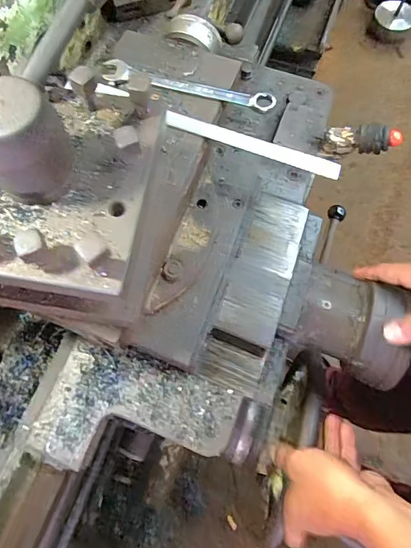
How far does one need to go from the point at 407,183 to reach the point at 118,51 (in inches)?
55.13

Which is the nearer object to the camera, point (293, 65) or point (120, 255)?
point (120, 255)

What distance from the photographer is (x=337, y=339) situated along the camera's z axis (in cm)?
47.1

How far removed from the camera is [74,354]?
0.47 meters

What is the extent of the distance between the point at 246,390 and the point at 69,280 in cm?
26.8

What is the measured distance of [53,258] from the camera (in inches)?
9.97

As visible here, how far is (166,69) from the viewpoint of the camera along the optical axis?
429mm

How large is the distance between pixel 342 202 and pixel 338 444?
3.975 feet

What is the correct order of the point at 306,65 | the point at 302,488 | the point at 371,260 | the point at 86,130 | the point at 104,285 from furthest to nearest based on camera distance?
the point at 371,260 > the point at 306,65 > the point at 302,488 > the point at 86,130 > the point at 104,285

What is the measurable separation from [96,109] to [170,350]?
0.23 metres

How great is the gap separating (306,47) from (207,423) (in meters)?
1.09

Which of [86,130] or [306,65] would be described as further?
[306,65]

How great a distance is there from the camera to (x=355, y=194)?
157.9 centimetres

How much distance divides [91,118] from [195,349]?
0.788 ft

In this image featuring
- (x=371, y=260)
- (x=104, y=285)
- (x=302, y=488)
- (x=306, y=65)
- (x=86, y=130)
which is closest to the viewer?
(x=104, y=285)

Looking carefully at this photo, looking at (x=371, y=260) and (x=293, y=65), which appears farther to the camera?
(x=371, y=260)

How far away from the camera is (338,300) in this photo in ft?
1.58

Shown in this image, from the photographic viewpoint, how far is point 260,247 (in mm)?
488

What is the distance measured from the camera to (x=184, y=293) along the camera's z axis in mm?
433

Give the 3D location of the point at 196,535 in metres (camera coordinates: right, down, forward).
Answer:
(-0.030, 0.626, 1.263)

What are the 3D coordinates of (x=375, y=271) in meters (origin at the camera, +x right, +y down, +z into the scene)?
(0.176, -0.008, 0.472)

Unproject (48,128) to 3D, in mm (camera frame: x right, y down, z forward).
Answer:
(-87, -80, 223)

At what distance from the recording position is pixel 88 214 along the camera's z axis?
0.26m
